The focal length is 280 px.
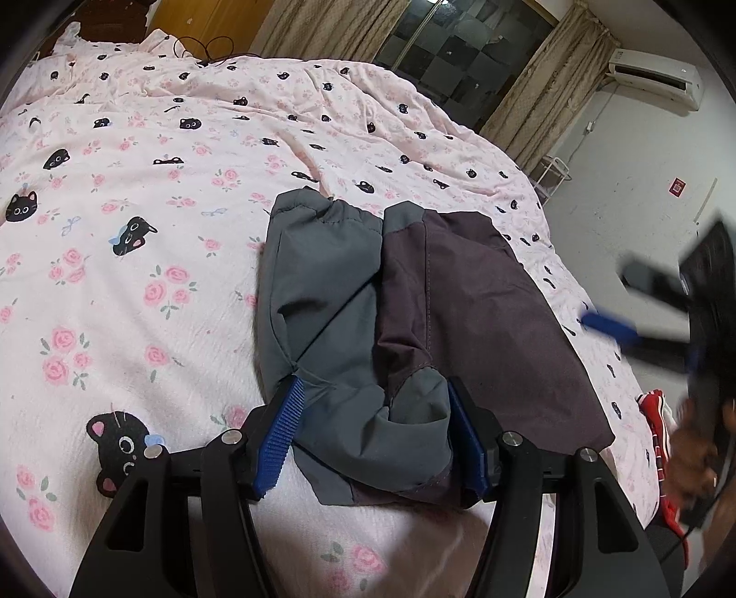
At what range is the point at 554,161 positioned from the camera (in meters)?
1.510

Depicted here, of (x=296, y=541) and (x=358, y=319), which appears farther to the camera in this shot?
(x=358, y=319)

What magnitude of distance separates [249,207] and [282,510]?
0.603 feet

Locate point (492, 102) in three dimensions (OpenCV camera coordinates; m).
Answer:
(0.903, -1.524, 1.498)

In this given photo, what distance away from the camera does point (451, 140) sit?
0.666 meters

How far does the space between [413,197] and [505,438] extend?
367 mm

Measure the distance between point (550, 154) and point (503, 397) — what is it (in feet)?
7.611

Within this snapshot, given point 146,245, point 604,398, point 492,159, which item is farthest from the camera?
point 492,159

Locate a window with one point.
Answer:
[460,46]

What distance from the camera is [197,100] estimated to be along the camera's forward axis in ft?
1.227

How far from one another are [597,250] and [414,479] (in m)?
1.838

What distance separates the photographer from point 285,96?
0.487 meters

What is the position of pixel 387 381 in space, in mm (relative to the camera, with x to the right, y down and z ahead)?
(8, 28, 112)

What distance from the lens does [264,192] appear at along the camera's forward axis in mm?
204

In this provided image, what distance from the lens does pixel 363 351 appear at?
0.119 m

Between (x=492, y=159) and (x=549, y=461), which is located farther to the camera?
(x=492, y=159)

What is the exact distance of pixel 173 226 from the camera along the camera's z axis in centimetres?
13.0

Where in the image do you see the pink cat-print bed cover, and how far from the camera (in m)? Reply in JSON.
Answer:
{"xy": [138, 230], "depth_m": 0.114}

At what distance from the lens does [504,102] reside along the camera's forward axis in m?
1.412
